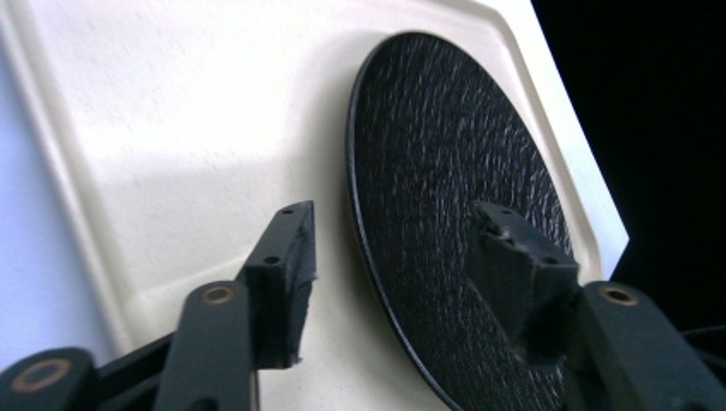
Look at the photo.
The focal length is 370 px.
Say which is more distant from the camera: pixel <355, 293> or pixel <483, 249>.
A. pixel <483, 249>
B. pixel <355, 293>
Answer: B. pixel <355, 293>
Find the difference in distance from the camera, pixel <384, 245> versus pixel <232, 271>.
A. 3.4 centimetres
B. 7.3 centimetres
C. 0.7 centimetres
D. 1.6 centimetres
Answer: A. 3.4 centimetres
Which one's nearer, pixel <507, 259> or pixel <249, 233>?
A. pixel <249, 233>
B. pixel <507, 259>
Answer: B. pixel <507, 259>
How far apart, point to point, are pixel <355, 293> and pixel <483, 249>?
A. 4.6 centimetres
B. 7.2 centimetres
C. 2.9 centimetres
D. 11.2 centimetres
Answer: B. 7.2 centimetres
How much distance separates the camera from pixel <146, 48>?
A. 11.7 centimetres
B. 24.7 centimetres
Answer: A. 11.7 centimetres
